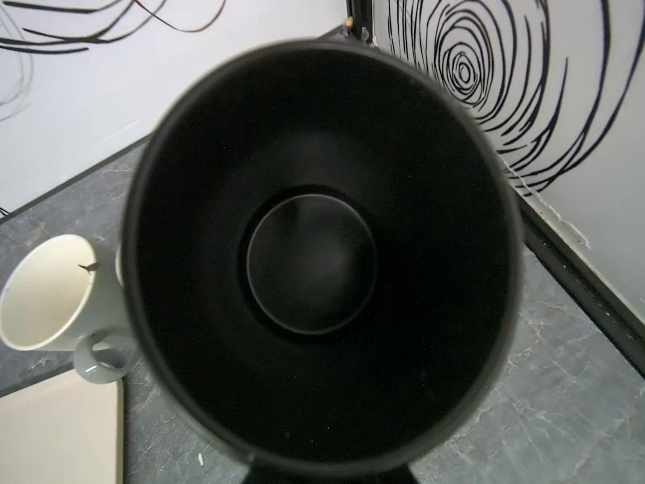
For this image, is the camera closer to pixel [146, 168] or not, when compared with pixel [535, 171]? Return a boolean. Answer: true
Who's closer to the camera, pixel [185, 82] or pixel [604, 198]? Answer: Pixel [604, 198] is the nearer one.
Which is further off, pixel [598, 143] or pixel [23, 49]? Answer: Pixel [23, 49] is farther.
